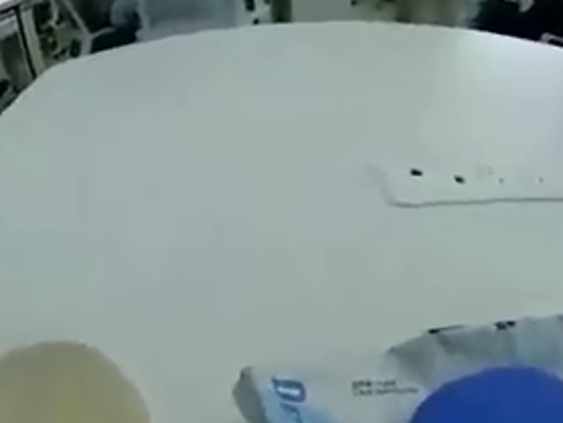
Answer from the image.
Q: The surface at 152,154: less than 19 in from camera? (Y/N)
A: Y
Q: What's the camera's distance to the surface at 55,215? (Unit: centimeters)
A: 30.3 cm
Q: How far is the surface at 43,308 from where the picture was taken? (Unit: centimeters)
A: 22.6 cm
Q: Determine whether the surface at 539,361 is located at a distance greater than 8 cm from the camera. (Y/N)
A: Y
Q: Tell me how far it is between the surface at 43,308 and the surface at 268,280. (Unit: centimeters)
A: 13.8 cm
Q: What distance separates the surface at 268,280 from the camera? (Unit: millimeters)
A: 233 mm
